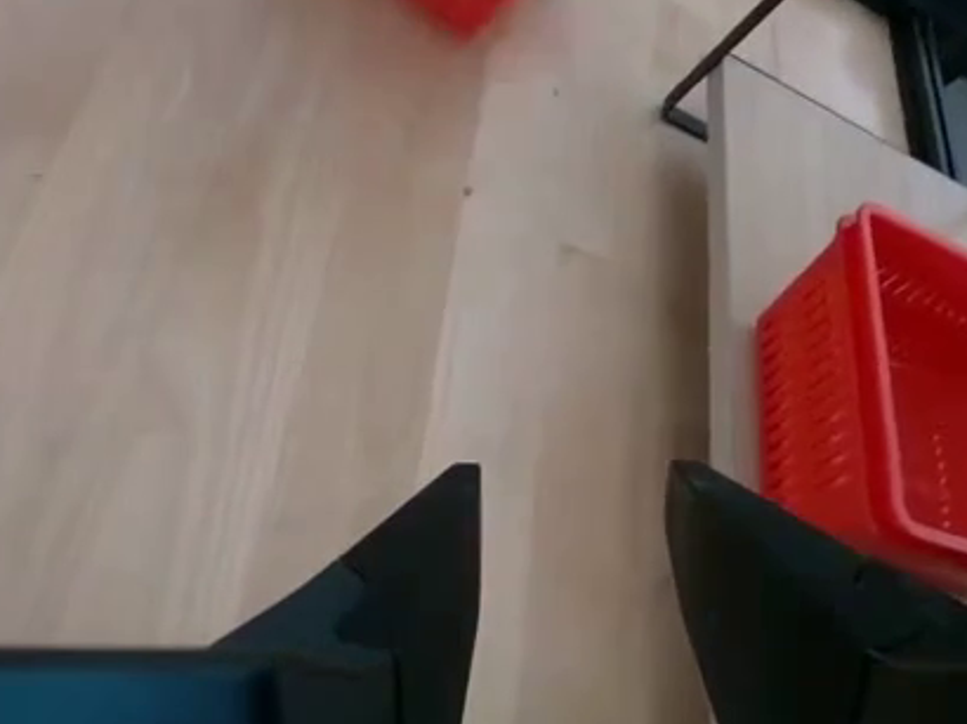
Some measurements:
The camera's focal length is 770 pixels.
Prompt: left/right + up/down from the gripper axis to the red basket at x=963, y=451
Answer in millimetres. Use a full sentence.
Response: In the end effector's frame, pointing the fingers straight at the red basket at x=963, y=451 calls for a shift of 189 millimetres right and 95 millimetres down.

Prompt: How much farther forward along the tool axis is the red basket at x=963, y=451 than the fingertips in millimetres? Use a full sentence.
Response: The forward distance from the fingertips along the gripper's axis to the red basket at x=963, y=451 is 194 millimetres.

